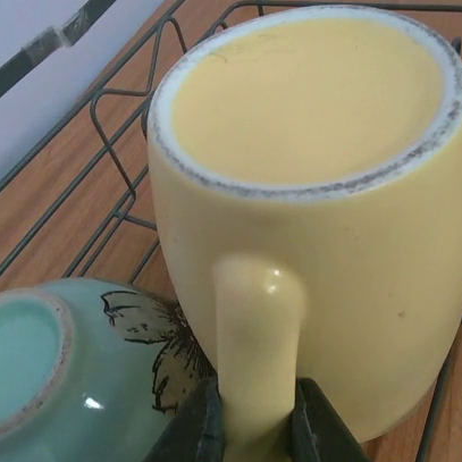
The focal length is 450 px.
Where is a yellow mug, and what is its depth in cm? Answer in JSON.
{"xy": [316, 157], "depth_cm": 7.3}
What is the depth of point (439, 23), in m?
0.34
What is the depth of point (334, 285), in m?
0.07
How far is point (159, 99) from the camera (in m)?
0.08
